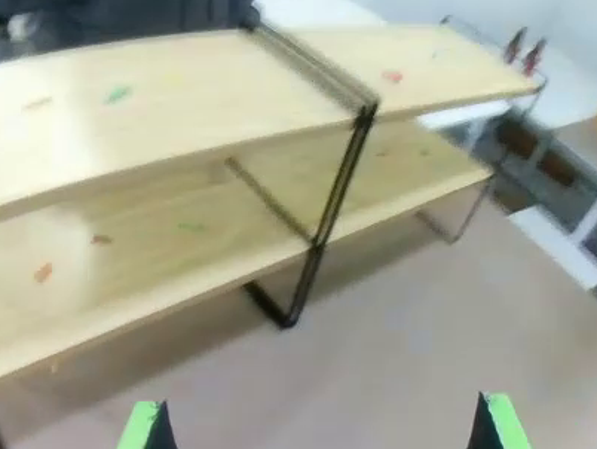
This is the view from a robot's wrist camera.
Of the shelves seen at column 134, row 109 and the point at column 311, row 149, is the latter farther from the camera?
Yep
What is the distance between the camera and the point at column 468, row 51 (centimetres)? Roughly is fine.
78 centimetres
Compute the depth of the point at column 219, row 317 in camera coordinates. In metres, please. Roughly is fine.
0.72 metres
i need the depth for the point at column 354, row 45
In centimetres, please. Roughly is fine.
65 centimetres
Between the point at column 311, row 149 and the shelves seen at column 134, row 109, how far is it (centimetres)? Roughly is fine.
39 centimetres
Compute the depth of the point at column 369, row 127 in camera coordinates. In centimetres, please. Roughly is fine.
52 centimetres
